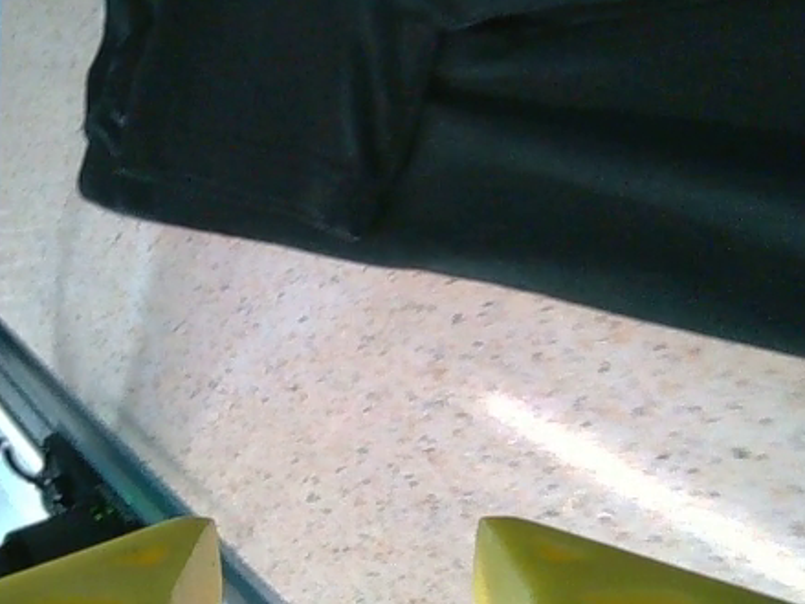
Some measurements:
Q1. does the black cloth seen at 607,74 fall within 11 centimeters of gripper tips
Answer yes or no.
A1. no

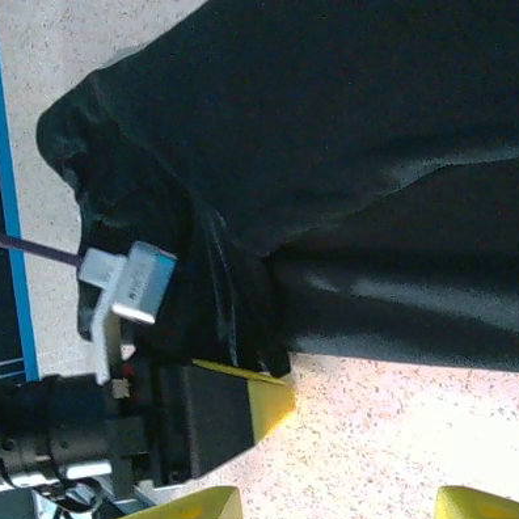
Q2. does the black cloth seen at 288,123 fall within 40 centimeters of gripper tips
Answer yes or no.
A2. yes

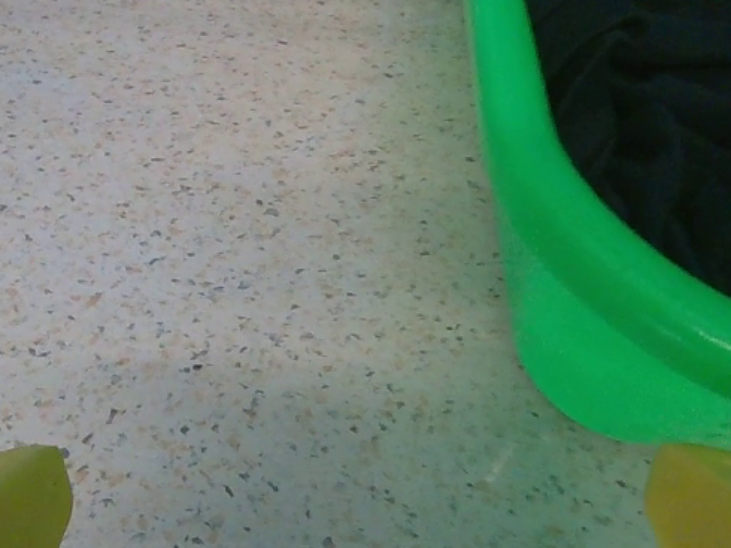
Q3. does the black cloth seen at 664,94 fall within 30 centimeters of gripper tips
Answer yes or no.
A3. yes

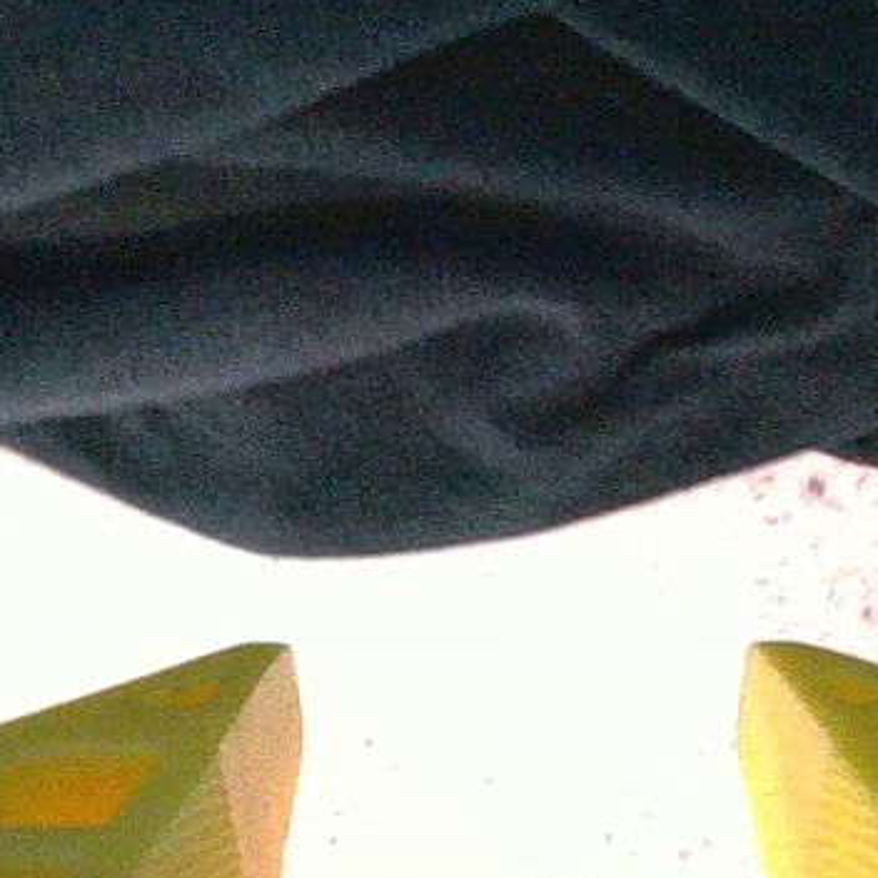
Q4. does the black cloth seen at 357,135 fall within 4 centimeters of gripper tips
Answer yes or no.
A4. no

